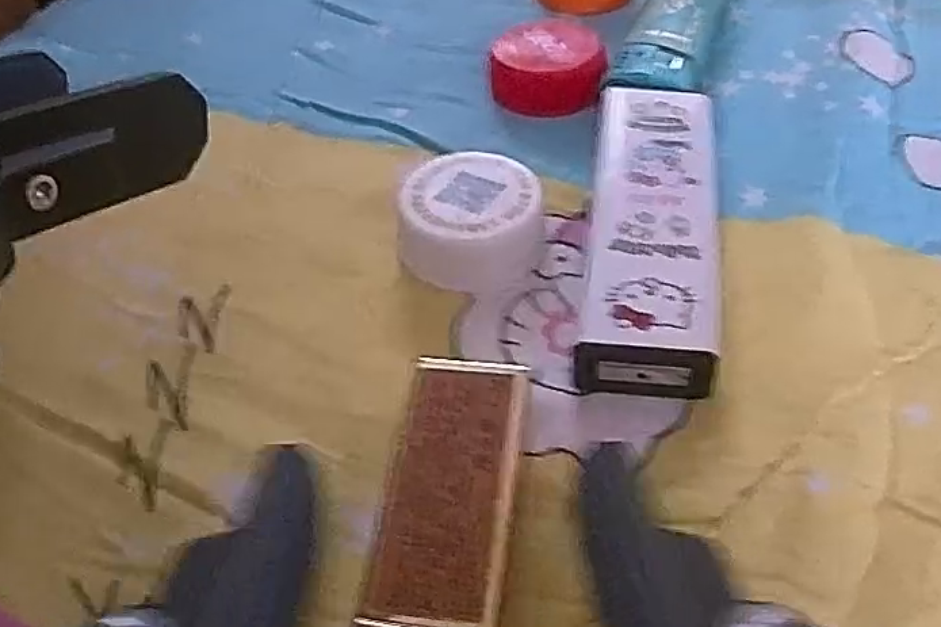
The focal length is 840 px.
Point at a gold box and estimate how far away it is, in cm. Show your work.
Pixel: (435, 559)
Opposite edges: (369, 548), (505, 567)
Apparent span = √((505 - 369)² + (567 - 548)²) = 137 px
Actual span ≈ 1.8 cm
Depth = focal length × actual span / apparent span = 840 × 1.8 / 137 = 11.0 cm
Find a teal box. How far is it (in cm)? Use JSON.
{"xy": [681, 18], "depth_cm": 20.9}
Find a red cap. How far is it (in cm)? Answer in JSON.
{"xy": [546, 69], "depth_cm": 19.4}
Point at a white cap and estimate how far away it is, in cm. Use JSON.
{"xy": [471, 218], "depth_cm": 15.7}
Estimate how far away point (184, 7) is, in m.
0.269
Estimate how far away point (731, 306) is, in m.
0.148
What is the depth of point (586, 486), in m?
0.107
